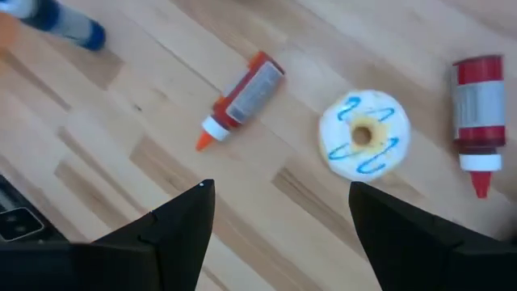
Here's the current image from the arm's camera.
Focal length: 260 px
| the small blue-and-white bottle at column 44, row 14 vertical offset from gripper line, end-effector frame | Up: 8.6 centimetres. |
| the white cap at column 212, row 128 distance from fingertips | 16.6 centimetres. |
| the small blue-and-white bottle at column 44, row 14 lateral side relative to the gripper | Left. |
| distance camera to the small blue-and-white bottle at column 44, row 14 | 24.7 centimetres. |
